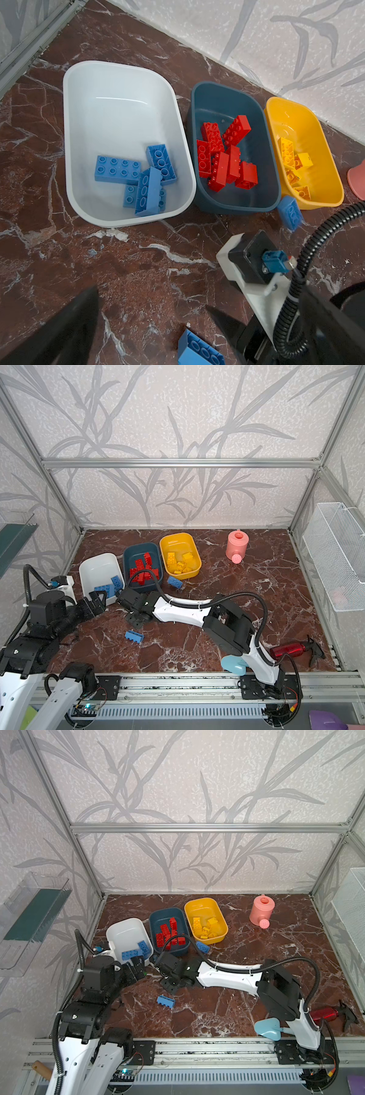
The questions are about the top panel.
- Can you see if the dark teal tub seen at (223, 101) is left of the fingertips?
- no
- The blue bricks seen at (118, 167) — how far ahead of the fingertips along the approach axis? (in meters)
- Approx. 0.227 meters.
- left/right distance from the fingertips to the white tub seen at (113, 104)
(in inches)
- About 5.9 inches to the left.
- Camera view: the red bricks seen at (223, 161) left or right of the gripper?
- From what I can see, right.
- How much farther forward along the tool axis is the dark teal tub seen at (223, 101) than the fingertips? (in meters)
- The dark teal tub seen at (223, 101) is 0.407 meters ahead.
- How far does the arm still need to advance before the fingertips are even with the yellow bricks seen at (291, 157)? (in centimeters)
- The yellow bricks seen at (291, 157) is 34.1 centimeters ahead.
